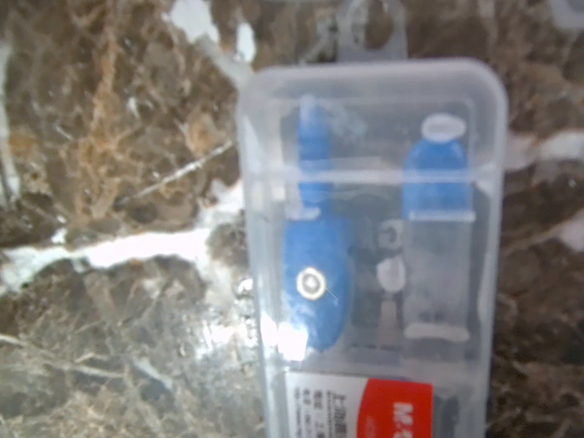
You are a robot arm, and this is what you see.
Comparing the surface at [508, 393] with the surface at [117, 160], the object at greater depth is the surface at [117, 160].
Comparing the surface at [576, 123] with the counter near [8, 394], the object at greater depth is the counter near [8, 394].
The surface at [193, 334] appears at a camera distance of 10.2 centimeters.
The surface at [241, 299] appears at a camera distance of 9.5 centimeters.
